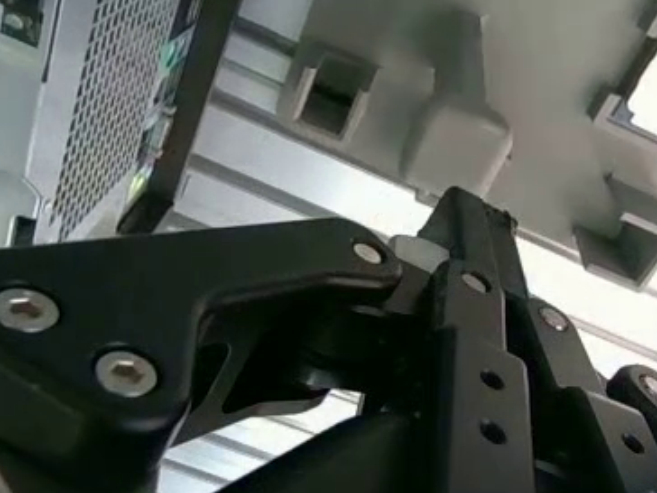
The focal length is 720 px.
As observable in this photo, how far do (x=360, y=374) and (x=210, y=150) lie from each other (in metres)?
0.297

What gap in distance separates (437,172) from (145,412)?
16.4 cm

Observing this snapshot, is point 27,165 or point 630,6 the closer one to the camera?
point 27,165

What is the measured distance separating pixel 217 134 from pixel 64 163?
0.485ft

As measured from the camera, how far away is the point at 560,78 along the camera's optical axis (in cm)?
33.6

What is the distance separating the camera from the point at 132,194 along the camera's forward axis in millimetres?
361

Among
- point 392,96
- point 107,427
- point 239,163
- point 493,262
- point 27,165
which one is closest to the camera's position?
point 107,427

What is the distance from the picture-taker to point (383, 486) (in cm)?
7.6

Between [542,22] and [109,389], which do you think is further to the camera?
[542,22]

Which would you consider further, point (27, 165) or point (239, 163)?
point (239, 163)

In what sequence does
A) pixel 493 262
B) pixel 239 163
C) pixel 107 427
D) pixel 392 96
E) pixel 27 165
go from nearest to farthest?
pixel 107 427 → pixel 493 262 → pixel 27 165 → pixel 392 96 → pixel 239 163

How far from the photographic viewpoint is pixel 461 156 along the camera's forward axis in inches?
8.55

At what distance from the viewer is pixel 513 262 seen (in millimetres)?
140

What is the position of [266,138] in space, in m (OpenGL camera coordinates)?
(-0.032, 0.057, -0.384)

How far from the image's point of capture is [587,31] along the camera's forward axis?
1.061ft

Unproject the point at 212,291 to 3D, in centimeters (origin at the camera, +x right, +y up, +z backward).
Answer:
(-1.4, -0.6, -9.0)

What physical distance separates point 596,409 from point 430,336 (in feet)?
0.081

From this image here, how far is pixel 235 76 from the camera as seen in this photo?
369 millimetres

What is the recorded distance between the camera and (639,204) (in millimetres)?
339

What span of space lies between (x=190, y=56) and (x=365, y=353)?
0.881 feet

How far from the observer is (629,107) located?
1.060ft

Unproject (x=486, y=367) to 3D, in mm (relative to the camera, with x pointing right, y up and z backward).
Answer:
(21, -16, -92)

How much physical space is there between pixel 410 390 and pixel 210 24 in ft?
0.901
